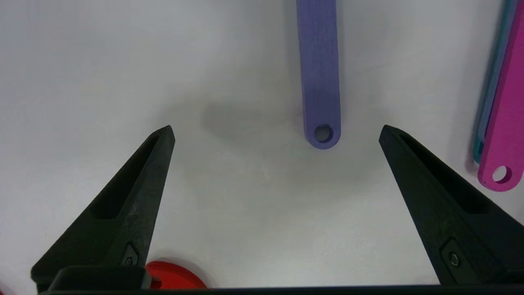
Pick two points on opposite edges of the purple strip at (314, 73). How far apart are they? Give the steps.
True span ≈ 1.8 cm
Edges: (301, 74), (338, 73)
Span in the image = √((338 - 301)² + (74 - 73)²) = 37 px
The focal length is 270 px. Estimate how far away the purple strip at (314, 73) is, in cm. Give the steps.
Distance = focal length · true span / span in the image = 270 · 1.8 / 37 = 13.1 cm
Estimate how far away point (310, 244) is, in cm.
15.5
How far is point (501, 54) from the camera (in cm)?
12.9
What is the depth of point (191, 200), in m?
0.151
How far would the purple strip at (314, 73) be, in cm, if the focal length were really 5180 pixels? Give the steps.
Distance = focal length · true span / span in the image = 5180 · 1.8 / 37 = 252.0 cm
